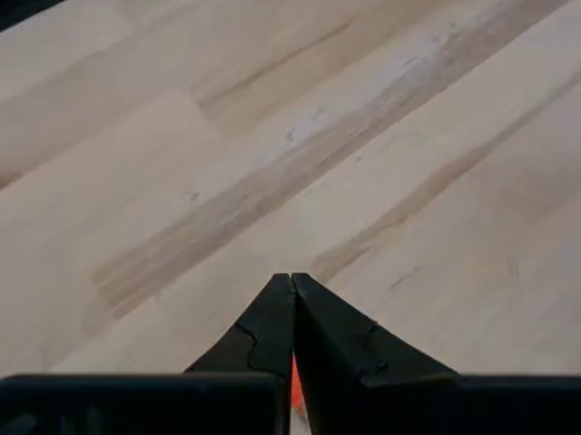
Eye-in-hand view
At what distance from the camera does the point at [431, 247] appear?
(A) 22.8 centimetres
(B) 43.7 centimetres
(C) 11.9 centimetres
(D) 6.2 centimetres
(A) 22.8 centimetres
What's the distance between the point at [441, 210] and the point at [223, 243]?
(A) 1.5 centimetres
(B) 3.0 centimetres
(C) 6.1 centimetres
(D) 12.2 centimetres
(D) 12.2 centimetres
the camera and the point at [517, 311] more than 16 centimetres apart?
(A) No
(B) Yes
(B) Yes
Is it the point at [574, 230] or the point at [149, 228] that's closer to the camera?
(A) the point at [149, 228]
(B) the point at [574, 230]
(A) the point at [149, 228]
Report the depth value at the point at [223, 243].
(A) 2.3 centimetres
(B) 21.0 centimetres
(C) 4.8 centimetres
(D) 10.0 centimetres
(B) 21.0 centimetres
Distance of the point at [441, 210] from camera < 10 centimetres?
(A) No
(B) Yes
(A) No
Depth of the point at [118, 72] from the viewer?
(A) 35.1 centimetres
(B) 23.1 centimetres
(B) 23.1 centimetres
